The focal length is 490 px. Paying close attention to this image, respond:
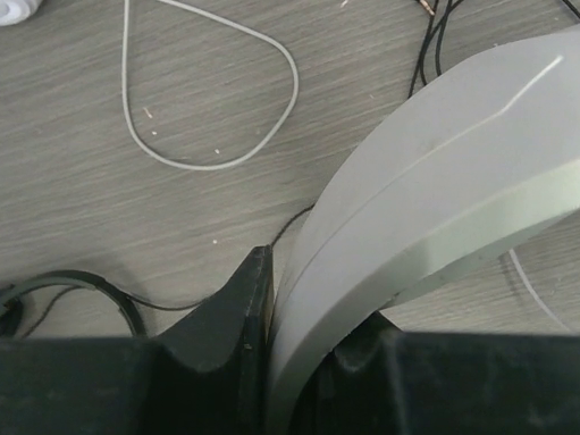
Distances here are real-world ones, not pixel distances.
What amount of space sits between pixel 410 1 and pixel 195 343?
1.147 feet

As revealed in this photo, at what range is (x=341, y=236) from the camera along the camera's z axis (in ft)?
0.260

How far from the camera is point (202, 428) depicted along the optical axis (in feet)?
0.170

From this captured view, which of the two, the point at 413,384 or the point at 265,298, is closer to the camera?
the point at 413,384

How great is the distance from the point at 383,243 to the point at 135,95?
0.374m

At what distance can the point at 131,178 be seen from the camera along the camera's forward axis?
0.410m

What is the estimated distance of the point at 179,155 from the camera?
0.401 meters

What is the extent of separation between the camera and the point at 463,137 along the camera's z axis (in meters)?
0.068

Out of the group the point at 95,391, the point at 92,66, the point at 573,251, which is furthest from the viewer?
the point at 92,66

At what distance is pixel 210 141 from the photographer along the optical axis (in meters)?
0.395

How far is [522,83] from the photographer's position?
0.067 meters

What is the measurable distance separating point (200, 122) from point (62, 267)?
0.177 meters

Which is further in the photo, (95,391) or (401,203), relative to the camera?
(401,203)

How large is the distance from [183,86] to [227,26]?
0.195 feet

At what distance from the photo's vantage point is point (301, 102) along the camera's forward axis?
380 mm

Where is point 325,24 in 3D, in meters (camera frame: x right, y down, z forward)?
(0.027, -0.148, 0.371)

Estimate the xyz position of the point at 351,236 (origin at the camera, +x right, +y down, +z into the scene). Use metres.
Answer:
(0.010, 0.003, 0.077)

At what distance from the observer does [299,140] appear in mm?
383

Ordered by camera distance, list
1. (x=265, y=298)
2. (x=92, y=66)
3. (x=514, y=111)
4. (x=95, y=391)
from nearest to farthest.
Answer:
(x=95, y=391) < (x=514, y=111) < (x=265, y=298) < (x=92, y=66)

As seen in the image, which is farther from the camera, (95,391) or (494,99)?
(494,99)

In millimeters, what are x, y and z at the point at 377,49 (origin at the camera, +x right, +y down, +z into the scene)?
(66, -127, 366)

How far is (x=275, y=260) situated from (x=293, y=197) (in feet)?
0.174

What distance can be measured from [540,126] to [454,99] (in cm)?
1.6
